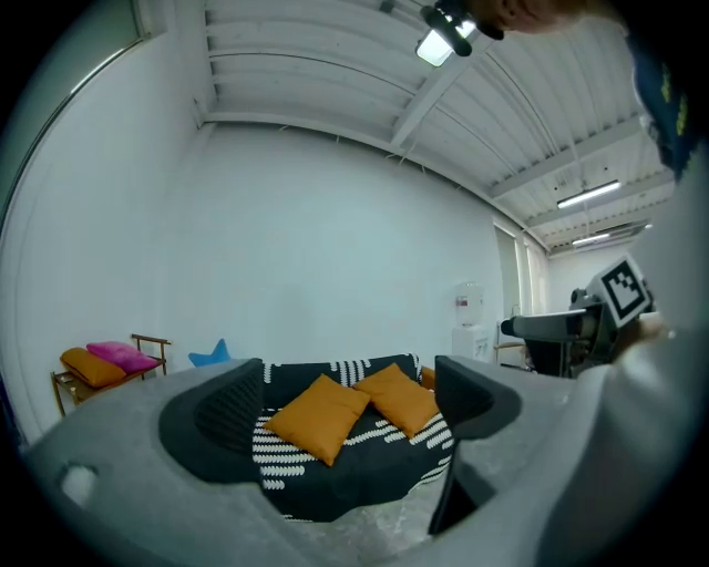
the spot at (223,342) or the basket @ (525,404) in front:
Basket not found
more remote of the spot at (248,238) and the spot at (318,171):
spot at (318,171)
the spot at (504,285)–the tilted cushion @ (315,414) distance (cm):
309.6
the spot at (213,251) distance from the spot at (340,184) (cm):
113.3
